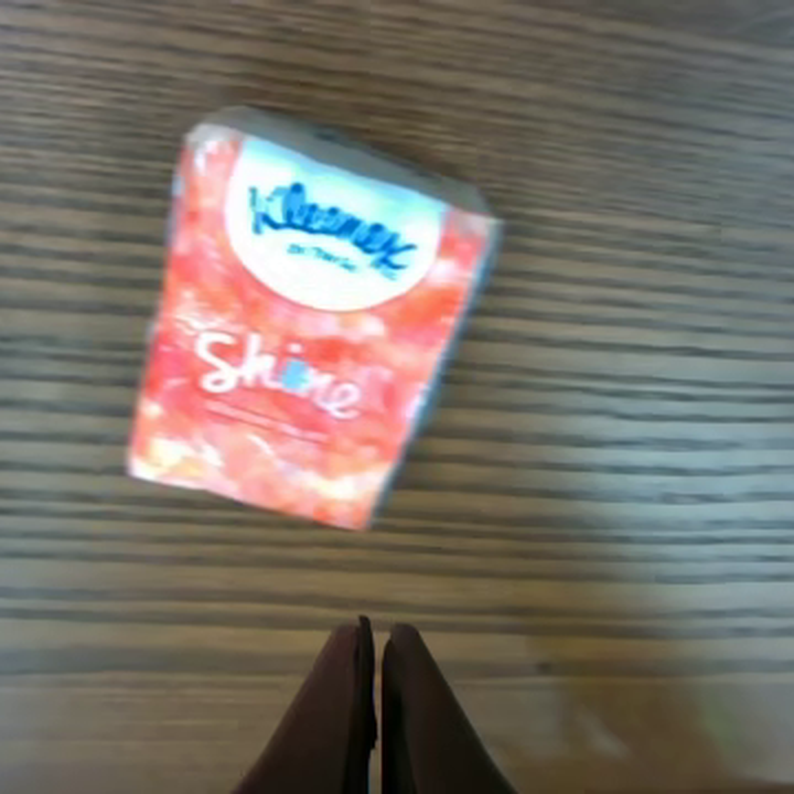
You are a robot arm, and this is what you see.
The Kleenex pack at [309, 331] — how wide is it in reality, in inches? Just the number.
2.1
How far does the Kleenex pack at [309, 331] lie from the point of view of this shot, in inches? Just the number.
5.2
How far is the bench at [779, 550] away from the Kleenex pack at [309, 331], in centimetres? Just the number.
15.9
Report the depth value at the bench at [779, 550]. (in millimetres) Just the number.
206
